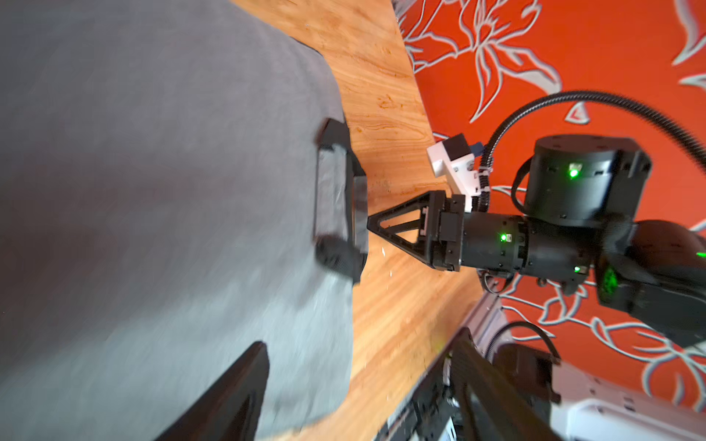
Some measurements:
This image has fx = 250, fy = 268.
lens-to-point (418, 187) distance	0.50m
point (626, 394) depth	0.28m
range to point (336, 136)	0.30m
